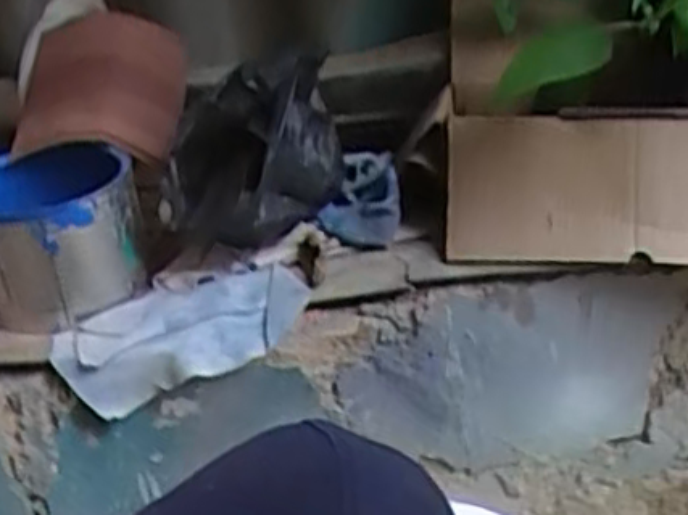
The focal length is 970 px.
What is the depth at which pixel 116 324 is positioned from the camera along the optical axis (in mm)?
823

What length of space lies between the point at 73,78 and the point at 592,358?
1.886 feet

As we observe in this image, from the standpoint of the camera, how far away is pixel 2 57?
3.451ft

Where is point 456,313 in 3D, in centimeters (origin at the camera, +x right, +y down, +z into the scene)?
(9.8, 4.8, 83.9)

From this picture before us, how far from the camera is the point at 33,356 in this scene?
2.641ft

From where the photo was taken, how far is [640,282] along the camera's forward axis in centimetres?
86.1

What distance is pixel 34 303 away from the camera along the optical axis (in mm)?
828

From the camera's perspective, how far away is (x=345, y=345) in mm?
833

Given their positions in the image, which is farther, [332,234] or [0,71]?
[0,71]

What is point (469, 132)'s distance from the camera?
870mm

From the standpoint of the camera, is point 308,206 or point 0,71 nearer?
point 308,206

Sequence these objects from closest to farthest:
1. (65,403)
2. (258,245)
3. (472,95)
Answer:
(65,403) → (258,245) → (472,95)

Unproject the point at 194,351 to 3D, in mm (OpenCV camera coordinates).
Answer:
(-122, 77, 788)

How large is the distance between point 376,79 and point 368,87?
2.1 cm

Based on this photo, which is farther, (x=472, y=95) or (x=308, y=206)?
(x=472, y=95)

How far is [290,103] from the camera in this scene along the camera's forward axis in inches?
33.85

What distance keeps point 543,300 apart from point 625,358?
10.9cm

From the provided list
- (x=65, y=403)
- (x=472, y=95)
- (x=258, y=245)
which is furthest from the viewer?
(x=472, y=95)

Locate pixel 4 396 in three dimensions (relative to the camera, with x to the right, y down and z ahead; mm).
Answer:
(-282, 116, 803)

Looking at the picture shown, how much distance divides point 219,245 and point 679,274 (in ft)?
1.357

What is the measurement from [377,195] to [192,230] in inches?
7.15

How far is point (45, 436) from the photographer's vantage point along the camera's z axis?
80.5 centimetres

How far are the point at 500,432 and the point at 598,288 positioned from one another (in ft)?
0.526
